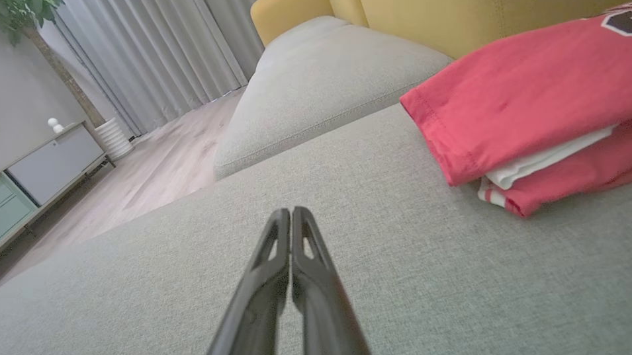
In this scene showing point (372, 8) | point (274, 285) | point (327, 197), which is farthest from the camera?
point (372, 8)

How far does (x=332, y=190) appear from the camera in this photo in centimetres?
30.5

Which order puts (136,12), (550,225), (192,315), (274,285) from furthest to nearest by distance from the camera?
(136,12)
(192,315)
(550,225)
(274,285)

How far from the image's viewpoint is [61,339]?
0.275 meters

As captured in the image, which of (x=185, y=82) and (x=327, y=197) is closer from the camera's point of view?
(x=327, y=197)

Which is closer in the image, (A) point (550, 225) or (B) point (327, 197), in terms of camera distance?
(A) point (550, 225)

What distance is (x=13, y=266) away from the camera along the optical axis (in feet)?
5.616

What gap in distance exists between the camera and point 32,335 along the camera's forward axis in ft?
0.991

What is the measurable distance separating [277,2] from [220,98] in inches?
52.43

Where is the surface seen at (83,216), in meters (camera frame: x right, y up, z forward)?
(-1.514, -0.253, 1.983)

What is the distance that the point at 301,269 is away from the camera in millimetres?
78

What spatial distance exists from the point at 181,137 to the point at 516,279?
2864 mm

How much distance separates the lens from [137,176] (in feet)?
7.388

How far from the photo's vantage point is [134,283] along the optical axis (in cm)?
30.3

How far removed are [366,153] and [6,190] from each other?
2488 mm

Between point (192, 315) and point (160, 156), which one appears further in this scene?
point (160, 156)

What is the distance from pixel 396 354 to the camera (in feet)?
0.549

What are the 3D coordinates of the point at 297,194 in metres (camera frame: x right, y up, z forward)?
(-0.019, -0.017, 0.323)

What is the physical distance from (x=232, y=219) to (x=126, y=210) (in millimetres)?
1696

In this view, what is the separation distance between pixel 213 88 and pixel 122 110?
1.137 m

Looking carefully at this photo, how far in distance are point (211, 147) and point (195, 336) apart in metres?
1.977

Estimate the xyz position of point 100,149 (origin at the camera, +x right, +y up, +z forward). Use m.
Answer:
(-1.937, 0.261, 2.785)

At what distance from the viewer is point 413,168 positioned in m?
0.289
